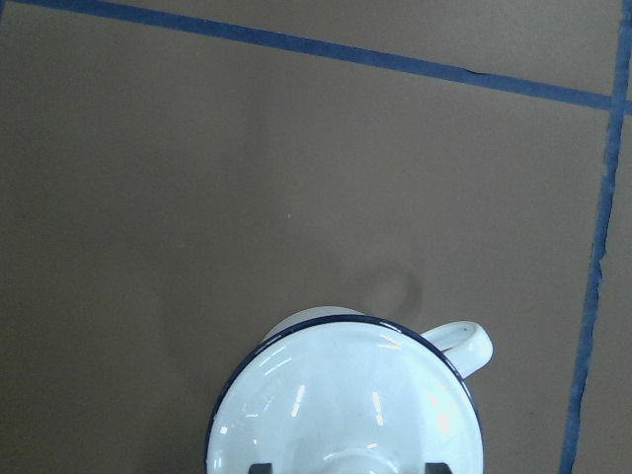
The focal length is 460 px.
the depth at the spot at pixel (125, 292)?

0.270 m

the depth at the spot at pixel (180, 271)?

0.273 m

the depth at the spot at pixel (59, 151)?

0.272 m

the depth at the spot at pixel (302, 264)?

0.277 m

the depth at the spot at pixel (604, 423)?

0.282 m

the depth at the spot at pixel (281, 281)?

0.276 m

